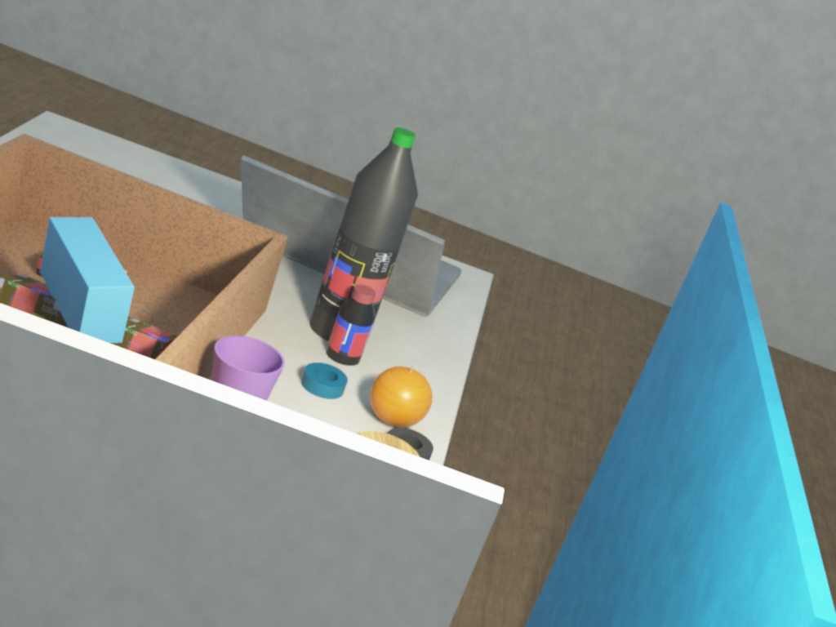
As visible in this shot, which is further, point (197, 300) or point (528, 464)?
point (528, 464)

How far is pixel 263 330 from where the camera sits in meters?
1.715

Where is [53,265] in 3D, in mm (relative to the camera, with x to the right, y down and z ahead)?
(-419, -55, 1432)

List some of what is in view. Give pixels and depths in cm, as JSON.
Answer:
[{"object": "laptop", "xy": [319, 229], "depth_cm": 184.5}, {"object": "bottle", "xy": [369, 231], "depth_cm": 167.3}]

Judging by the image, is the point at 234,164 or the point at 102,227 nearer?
the point at 102,227

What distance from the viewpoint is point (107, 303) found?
4.471ft

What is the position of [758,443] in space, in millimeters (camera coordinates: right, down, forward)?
(374, 143, 1368)

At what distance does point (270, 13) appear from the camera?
4.653 metres

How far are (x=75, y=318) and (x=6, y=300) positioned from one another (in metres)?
0.112

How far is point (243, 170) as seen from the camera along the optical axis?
180.5 cm

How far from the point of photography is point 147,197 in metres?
1.722

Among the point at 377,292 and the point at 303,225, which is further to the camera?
the point at 303,225

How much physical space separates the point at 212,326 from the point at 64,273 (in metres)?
0.180

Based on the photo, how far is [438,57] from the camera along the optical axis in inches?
180.15

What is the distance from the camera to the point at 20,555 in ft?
3.064

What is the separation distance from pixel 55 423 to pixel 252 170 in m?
0.956

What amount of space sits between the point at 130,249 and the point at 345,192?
2.971 m

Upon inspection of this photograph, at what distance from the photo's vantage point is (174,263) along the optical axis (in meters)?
1.752
